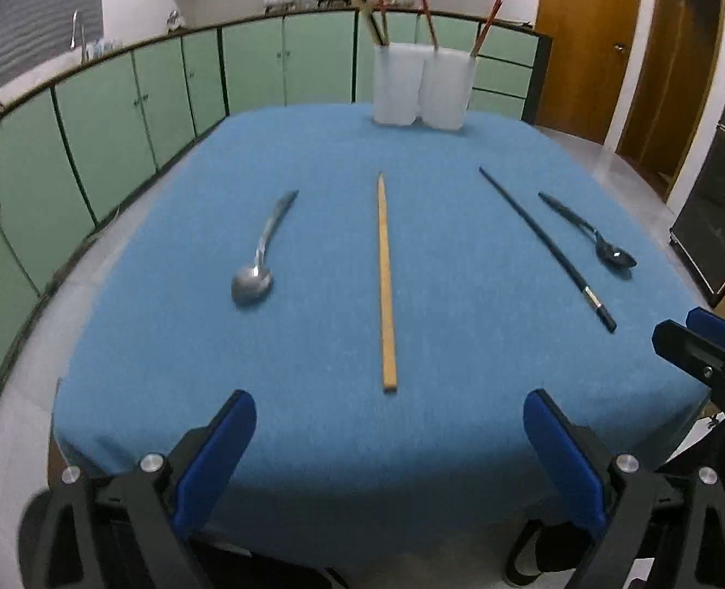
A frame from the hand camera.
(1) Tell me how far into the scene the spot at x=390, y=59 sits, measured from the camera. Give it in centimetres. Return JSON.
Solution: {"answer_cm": 37.8}
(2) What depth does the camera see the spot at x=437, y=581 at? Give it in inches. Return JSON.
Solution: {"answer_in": 17.9}
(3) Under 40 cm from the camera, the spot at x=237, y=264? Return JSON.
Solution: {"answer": true}
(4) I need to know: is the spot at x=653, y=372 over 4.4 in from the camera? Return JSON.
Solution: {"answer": true}
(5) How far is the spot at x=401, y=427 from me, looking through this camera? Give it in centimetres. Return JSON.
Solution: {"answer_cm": 15.8}
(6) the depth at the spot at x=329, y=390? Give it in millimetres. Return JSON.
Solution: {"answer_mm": 172}
